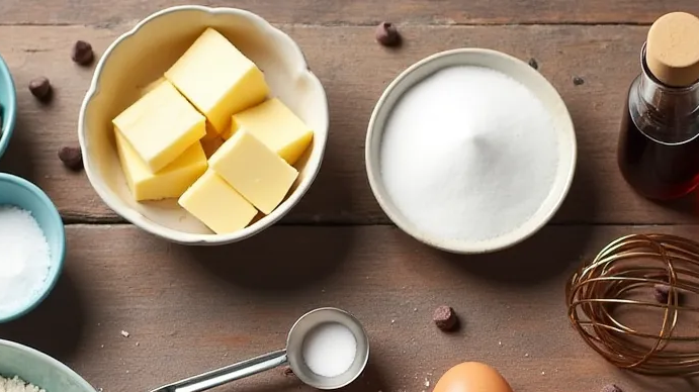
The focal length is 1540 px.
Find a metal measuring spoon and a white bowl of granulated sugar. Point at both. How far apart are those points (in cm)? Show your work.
Metal measuring spoon: at (275, 361), depth ≈ 68.4 cm
White bowl of granulated sugar: at (470, 152), depth ≈ 67.9 cm
Difference across the image ≈ 12.6 cm
Depth difference = 68.4 − 67.9 = 0.5 cm
Distance = √(difference across the image² + depth difference²) = √(12.6² + 0.5²) = 12.6 cm
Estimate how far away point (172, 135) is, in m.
0.68
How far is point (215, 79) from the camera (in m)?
0.68
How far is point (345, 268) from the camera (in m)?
0.70
